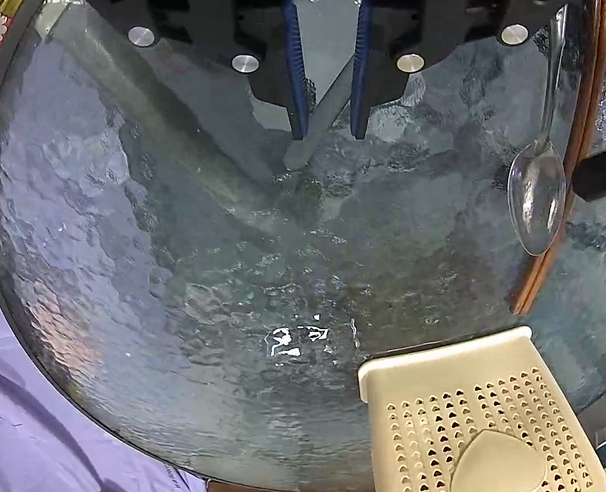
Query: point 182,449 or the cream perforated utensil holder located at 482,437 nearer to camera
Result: cream perforated utensil holder located at 482,437
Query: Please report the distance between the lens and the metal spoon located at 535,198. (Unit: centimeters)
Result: 13.0
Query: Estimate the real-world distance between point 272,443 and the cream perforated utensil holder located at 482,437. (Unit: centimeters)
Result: 23.7
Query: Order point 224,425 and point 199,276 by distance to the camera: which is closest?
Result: point 199,276
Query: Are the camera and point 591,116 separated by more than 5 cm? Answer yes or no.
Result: yes
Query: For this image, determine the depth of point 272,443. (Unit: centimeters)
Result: 32.5
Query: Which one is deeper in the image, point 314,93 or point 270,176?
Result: point 270,176
